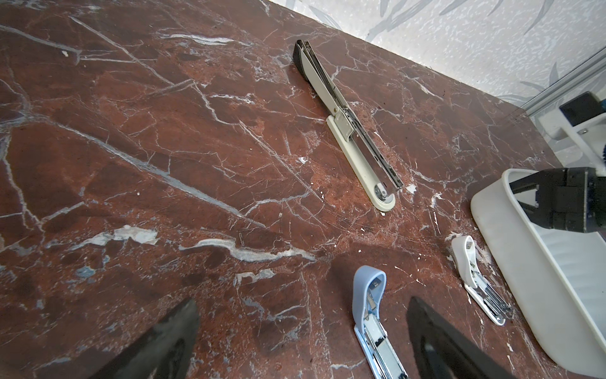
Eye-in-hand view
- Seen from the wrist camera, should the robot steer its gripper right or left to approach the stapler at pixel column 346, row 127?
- Right
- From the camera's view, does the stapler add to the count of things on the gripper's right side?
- Yes
